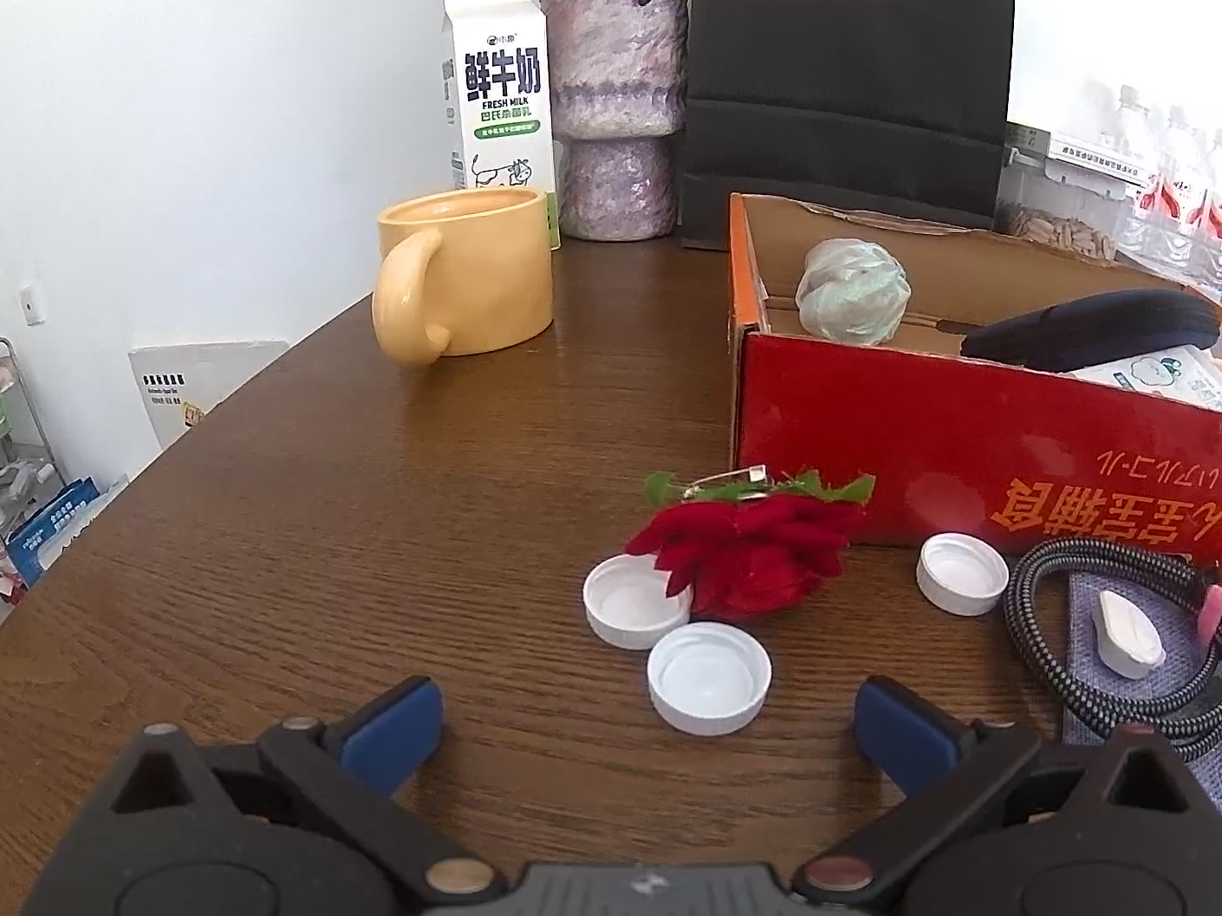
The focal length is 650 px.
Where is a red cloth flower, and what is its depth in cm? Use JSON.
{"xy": [747, 552], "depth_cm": 15.3}
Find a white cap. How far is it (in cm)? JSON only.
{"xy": [710, 678], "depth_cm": 15.3}
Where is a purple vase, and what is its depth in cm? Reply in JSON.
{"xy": [613, 93], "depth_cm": 42.1}
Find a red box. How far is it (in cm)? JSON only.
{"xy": [1003, 478], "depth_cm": 18.0}
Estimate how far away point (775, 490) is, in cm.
15.7
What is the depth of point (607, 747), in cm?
14.8
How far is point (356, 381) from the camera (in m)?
0.31
